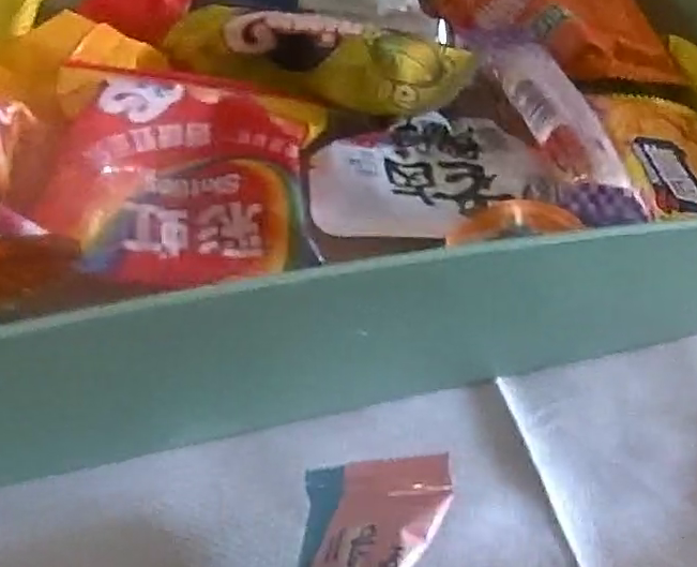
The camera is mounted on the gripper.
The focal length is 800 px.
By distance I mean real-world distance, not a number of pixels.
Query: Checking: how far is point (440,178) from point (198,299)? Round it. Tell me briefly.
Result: approx 5 inches
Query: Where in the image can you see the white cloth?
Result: (1,557)
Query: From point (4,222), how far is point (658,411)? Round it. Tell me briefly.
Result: approx 7 inches
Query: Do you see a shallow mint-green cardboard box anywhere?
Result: yep
